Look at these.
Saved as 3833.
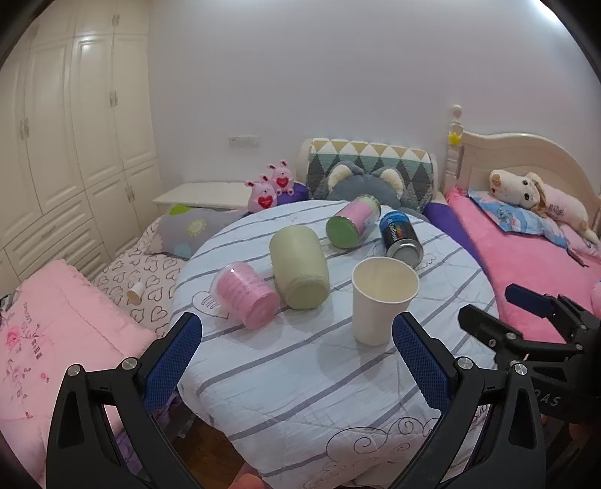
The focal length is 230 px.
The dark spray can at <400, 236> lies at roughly 0.34 m from the camera.
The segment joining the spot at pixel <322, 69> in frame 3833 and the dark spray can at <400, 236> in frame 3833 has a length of 1.17 m.
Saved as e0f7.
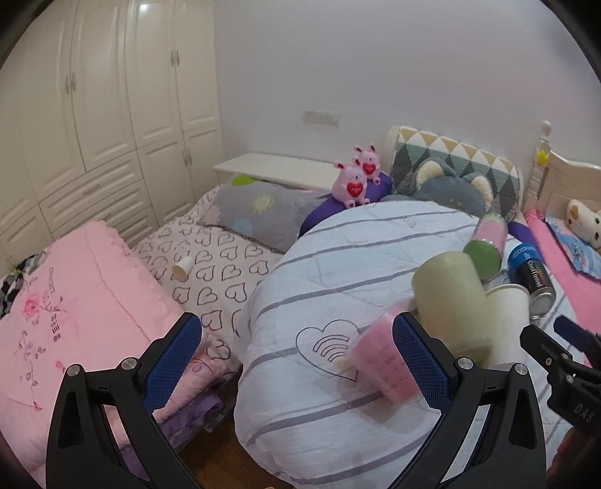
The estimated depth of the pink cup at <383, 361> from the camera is 0.14 m.
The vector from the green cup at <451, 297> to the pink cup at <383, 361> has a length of 0.09 m.
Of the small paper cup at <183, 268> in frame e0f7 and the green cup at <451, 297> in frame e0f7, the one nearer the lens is the green cup.
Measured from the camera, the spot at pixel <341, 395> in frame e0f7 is 0.16 m away.
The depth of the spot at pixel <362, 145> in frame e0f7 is 1.19 m.
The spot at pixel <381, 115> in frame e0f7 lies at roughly 1.03 m from the camera.
